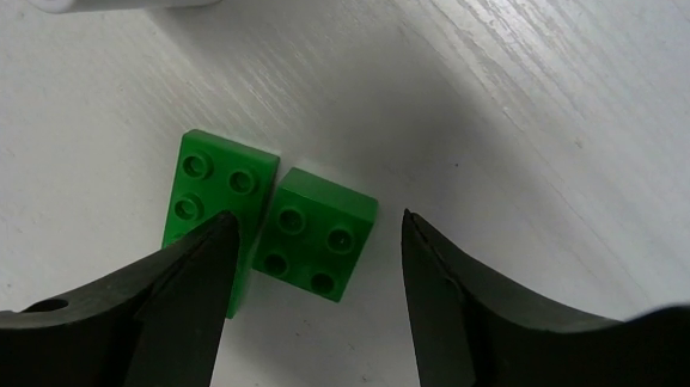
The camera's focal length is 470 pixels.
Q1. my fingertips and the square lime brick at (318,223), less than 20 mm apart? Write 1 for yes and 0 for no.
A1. 1

